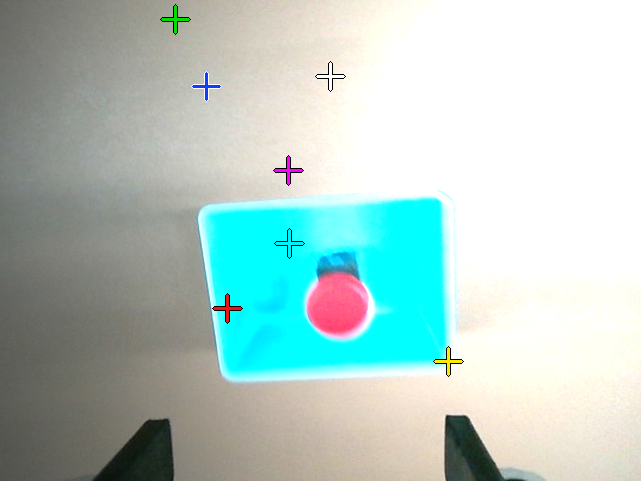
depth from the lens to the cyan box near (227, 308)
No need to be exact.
approximately 12 inches
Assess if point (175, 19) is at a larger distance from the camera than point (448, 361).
yep
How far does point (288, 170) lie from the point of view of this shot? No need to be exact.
approximately 13 inches
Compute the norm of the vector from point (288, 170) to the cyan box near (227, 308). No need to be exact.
approximately 4 inches
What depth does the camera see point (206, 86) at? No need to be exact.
approximately 13 inches
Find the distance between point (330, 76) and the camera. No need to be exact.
approximately 12 inches
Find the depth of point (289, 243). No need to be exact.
approximately 13 inches
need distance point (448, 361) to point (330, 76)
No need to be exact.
approximately 8 inches
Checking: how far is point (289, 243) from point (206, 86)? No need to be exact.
approximately 5 inches
